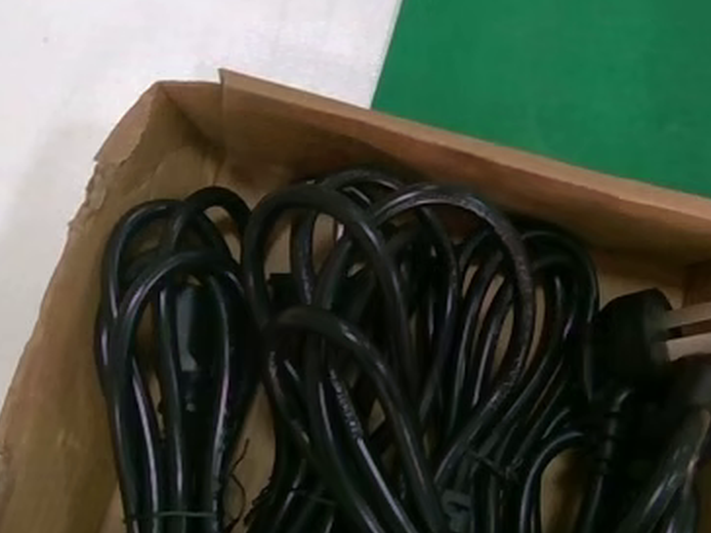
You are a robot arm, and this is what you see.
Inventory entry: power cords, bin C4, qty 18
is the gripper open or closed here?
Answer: Can't tell, no gripper fingers are clearly visible in the photo.
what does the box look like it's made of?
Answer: brown cardboard
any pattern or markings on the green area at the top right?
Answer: No, it looks like a plain, solid green with no visible markings.
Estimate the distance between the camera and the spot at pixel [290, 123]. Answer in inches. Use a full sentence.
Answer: Relative to the camera, the spot at pixel [290, 123] sits at a depth of 9.3 inches.
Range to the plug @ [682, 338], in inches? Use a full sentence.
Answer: From where the picture was taken, the plug @ [682, 338] is about 9.1 inches away.
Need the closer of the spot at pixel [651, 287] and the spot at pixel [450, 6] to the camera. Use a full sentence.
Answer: Out of the spot at pixel [651, 287] and the spot at pixel [450, 6], closest to the camera is the spot at pixel [651, 287].
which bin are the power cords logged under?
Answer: The power cords are logged under bin C4.
